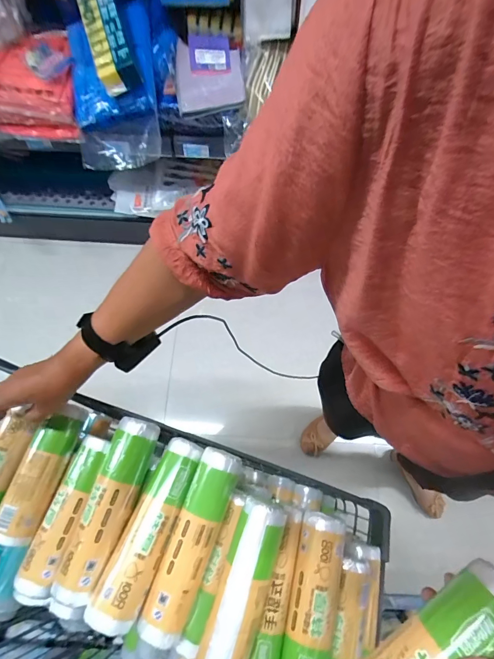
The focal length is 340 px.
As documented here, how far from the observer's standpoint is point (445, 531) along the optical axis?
1084 mm

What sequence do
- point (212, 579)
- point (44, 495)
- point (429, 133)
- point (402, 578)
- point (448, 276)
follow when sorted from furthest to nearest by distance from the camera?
point (402, 578) → point (44, 495) → point (212, 579) → point (448, 276) → point (429, 133)

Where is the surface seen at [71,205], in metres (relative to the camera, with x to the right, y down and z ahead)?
(-0.707, -0.495, 1.389)

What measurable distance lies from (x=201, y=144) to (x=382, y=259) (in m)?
1.056

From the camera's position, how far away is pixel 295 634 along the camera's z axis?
15.79 inches

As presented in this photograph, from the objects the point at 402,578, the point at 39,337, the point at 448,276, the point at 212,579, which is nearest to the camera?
the point at 448,276

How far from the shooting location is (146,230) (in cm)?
147.1

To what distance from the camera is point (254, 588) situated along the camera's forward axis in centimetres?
39.0

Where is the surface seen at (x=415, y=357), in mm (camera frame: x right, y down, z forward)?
(135, 23, 270)

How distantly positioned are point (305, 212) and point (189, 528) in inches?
15.70

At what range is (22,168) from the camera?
4.476ft

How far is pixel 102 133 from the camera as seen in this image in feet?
3.469

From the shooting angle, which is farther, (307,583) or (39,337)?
(39,337)

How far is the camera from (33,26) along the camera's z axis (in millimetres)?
1234

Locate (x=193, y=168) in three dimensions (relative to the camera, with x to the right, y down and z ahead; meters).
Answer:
(-0.213, -0.631, 1.371)

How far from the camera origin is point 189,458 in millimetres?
475

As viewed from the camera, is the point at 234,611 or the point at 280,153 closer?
the point at 280,153

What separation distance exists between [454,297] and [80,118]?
4.007 ft

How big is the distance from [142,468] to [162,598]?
154 millimetres

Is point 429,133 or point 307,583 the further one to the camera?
point 307,583

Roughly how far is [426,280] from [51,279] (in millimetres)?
1848

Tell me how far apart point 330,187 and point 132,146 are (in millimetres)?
1098

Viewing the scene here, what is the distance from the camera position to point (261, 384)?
1.305m
